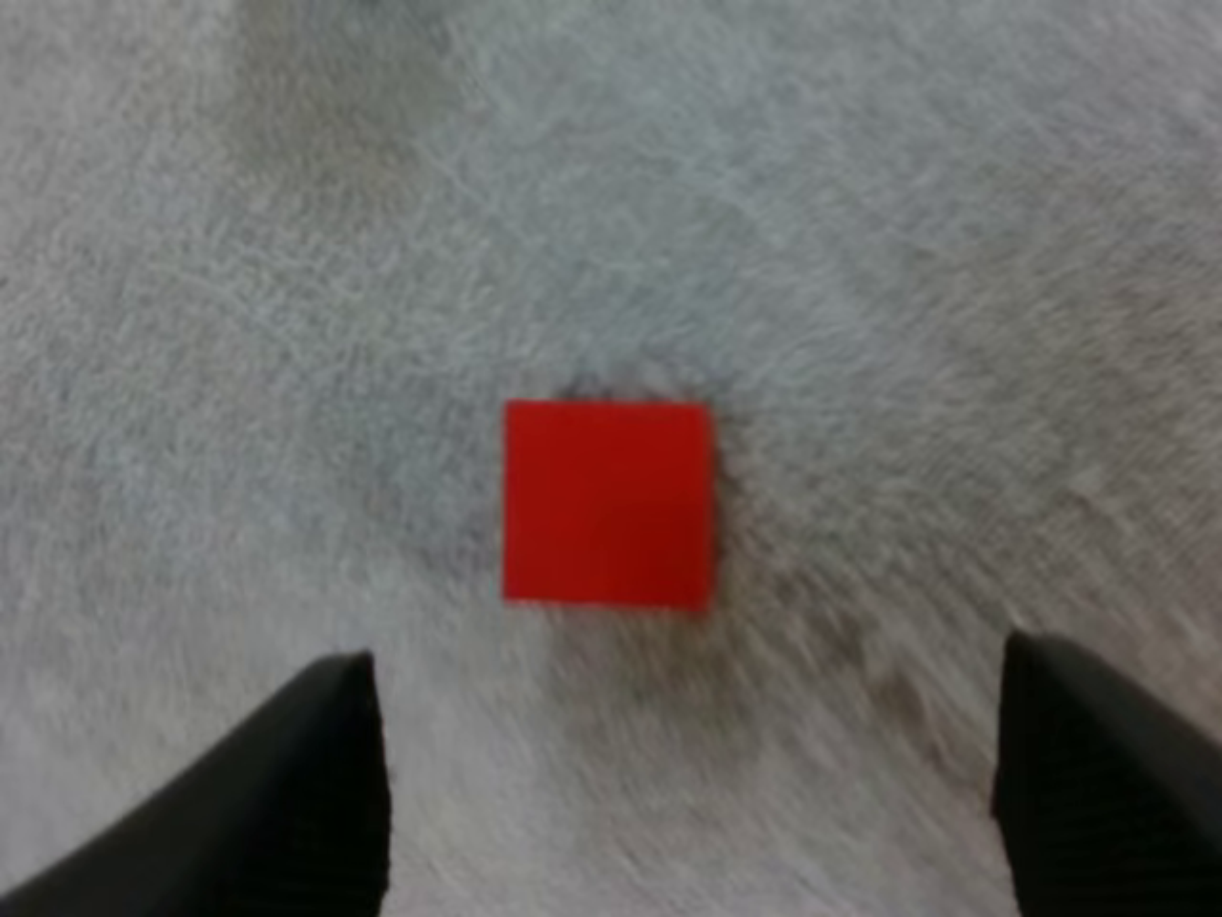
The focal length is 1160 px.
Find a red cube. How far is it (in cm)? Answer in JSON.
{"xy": [608, 501], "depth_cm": 22.6}
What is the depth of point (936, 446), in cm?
25.0
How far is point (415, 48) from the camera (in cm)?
27.3
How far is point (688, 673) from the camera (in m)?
0.255
